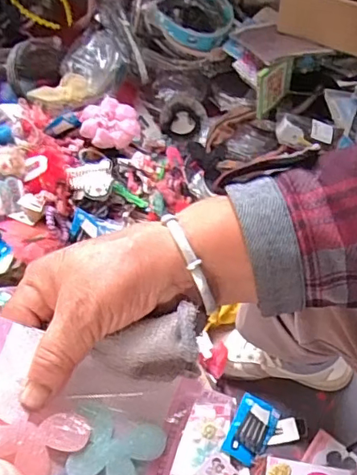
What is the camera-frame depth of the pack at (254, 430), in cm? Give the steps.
Edges: (264, 401), (237, 463)
Actual span across the view: about 9.7 cm
Span in pixels = sqrt((264 - 237)^2 + (463 - 401)^2) = 68 px
Focal length: about 520 px
Distance from the camera = focal length * actual span / span in pixels = 520 * 9.7 / 68 = 74.2 cm
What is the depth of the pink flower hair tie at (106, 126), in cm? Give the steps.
Edges: (79, 124), (140, 124)
Actual span across the view: about 10.6 cm
Span in pixels = 140 - 79 = 61 px
Distance from the camera = focal length * actual span / span in pixels = 520 * 10.6 / 61 = 90.4 cm
